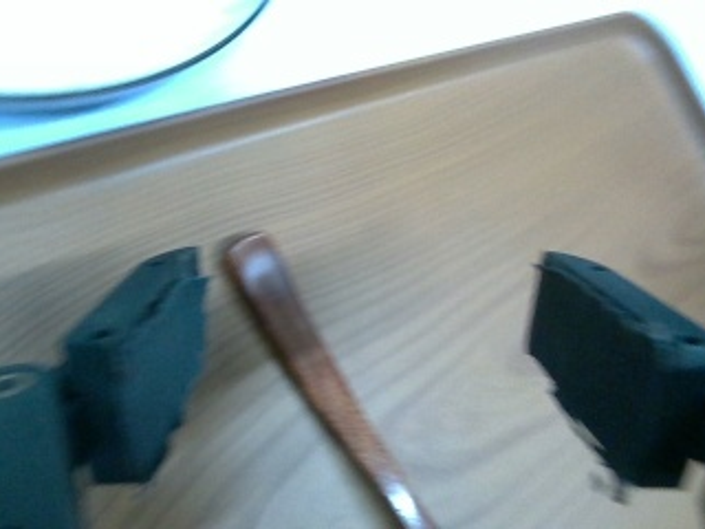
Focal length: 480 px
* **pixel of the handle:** (298, 340)
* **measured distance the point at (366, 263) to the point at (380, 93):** 7 cm
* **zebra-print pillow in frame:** false
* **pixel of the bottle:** not found
